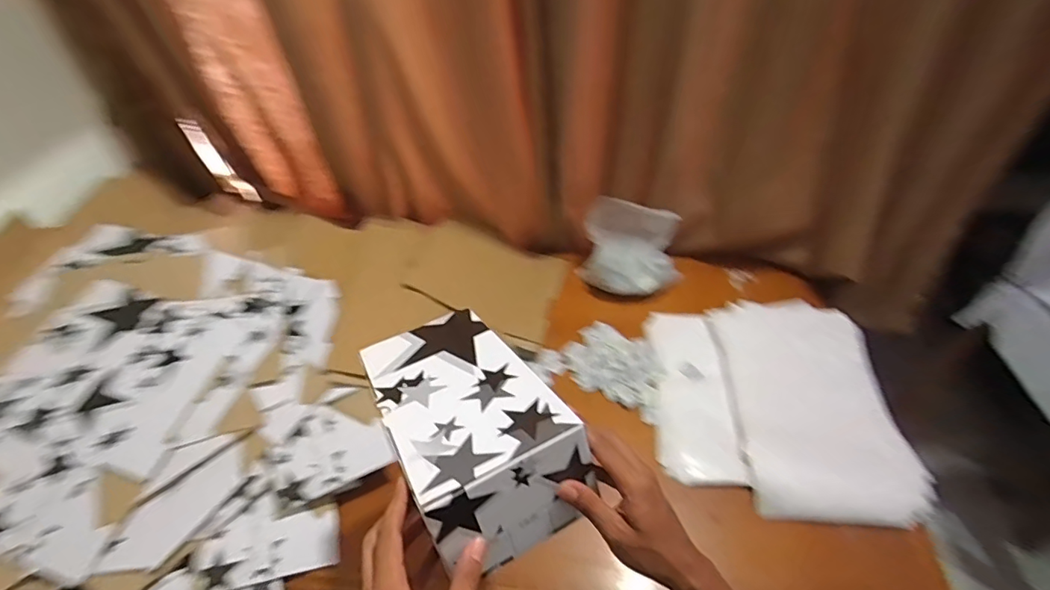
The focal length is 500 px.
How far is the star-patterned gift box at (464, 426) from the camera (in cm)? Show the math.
Endpoints: (435, 319), (529, 550)
Real size ≈ 25.8 cm
Size in the image = √((529 − 435)² + (550 − 319)²) = 249 px
Distance = focal length × real size ÷ size in the image = 500 × 25.8 ÷ 249 = 51.8 cm
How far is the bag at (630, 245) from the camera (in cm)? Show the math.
Endpoints: (580, 275), (680, 275)
Real size ≈ 21.9 cm
Size in the image = 680 − 580 = 100 px
Distance = focal length × real size ÷ size in the image = 500 × 21.9 ÷ 100 = 109.5 cm
